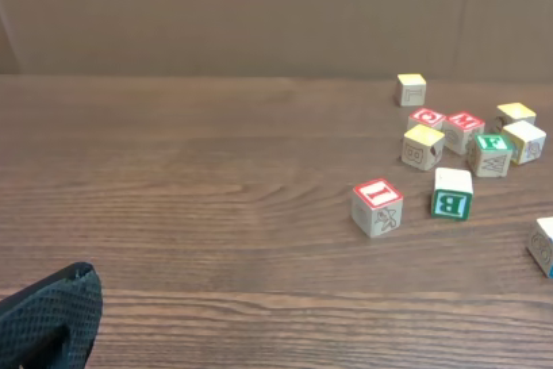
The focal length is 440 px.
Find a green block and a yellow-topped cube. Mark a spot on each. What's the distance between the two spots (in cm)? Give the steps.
Green block: at (450, 202), depth ≈ 35.6 cm
Yellow-topped cube: at (423, 138), depth ≈ 41.7 cm
Difference across the image ≈ 5.1 cm
Depth difference = 41.7 − 35.6 = 6.1 cm
Distance = √(difference across the image² + depth difference²) = √(5.1² + 6.1²) = 8.0 cm
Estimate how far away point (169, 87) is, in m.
0.589
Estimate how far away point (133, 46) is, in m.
0.626
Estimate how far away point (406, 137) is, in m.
0.423
